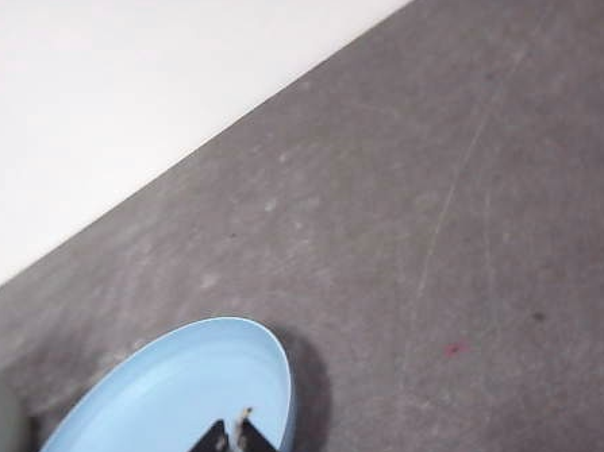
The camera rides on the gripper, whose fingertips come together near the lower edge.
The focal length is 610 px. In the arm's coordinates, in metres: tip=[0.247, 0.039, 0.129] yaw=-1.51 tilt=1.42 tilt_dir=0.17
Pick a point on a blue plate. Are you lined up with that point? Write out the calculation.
Blue plate: at (156, 427)
Spot straight below the gripper: below the picture
Offset right in the picture ≈ -0.132 m
Offset up in the picture ≈ 0.185 m
Picture right, in the arm's axes = (cos(yaw), sin(yaw)) = (cos(-1.51), sin(-1.51)) = (0.061, -0.998)
Picture up, in the arm's axes = (-sin(yaw), cos(yaw)) = (0.998, 0.061)
Move = offset right · picture right + offset up · picture up = -0.132 · (0.061, -0.998) + 0.185 · (0.998, 0.061) = (0.177, 0.143) m
Goal = tip + move = (0.247, 0.039) + (0.177, 0.143) = (0.424, 0.182) m
Length of the move = √(0.177² + 0.143²) = 0.228 m
Lined up (within 0.02 m)? 0.228 ≥ 0.02, so no
